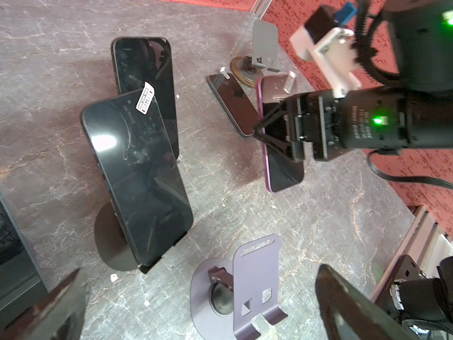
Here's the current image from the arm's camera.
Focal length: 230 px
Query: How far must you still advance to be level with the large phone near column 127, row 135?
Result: Around 12.3cm forward.
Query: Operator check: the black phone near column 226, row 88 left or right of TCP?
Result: Should be right.
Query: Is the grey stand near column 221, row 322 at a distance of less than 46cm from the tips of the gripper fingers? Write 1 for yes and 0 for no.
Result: 1
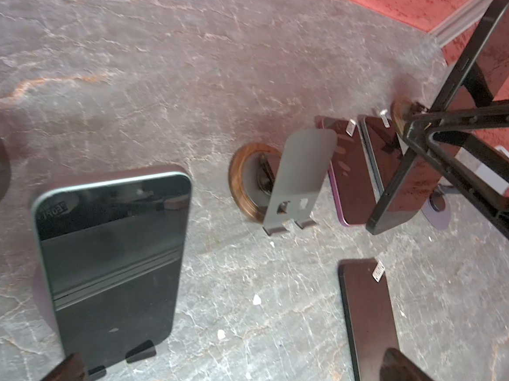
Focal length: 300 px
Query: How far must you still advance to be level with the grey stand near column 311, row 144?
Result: Around 20.9cm forward.
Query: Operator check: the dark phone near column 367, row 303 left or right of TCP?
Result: Should be right.
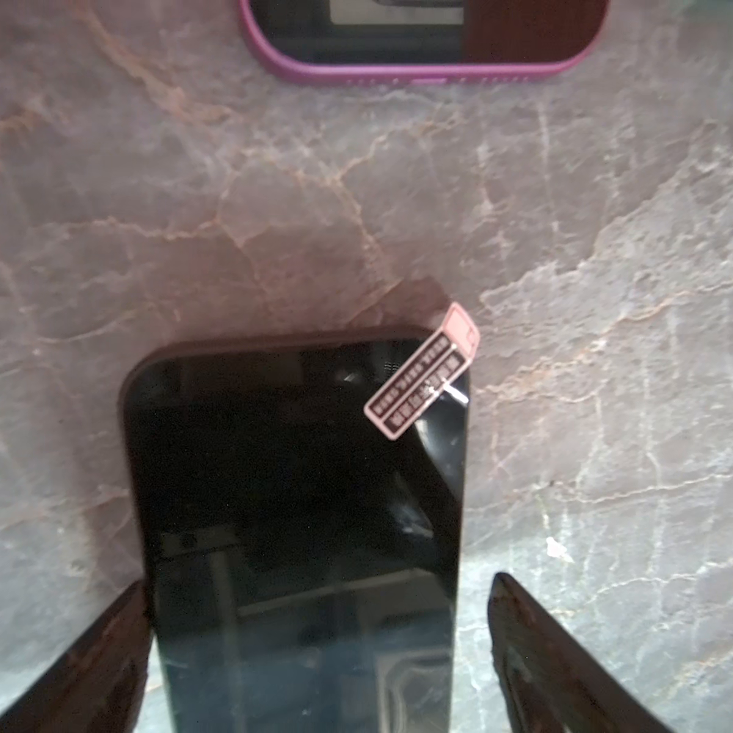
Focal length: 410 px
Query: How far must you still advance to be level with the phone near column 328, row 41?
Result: Around 2.8cm forward.
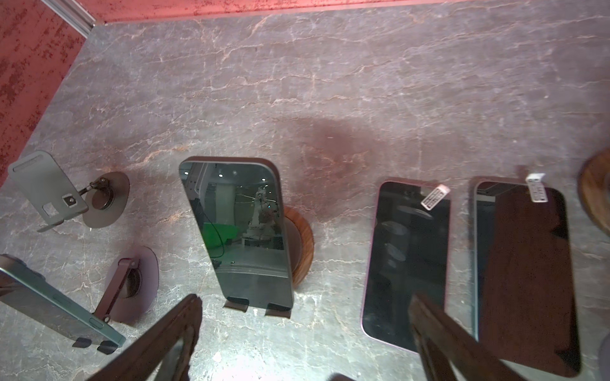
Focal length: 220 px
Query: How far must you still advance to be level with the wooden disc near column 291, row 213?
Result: Around 15.1cm forward.
